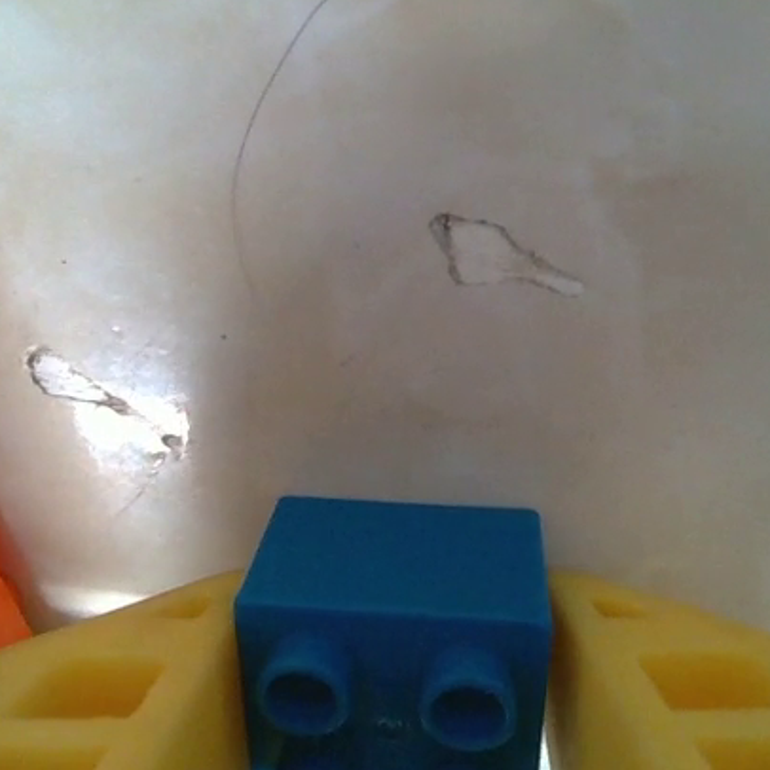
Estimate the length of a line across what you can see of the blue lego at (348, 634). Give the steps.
True size ≈ 3.2 cm
Edge pixels: (238, 634), (550, 634)
Size in the image = 550 − 238 = 312 px
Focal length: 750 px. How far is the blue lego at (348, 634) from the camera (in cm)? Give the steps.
Depth = focal length × true size / size in the image = 750 × 3.2 / 312 = 7.7 cm
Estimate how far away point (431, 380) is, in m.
0.083
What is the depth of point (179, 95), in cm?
7.5
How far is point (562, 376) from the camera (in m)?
0.081
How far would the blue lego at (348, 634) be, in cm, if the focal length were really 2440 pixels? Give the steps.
Depth = focal length × true size / size in the image = 2440 × 3.2 / 312 = 25.0 cm
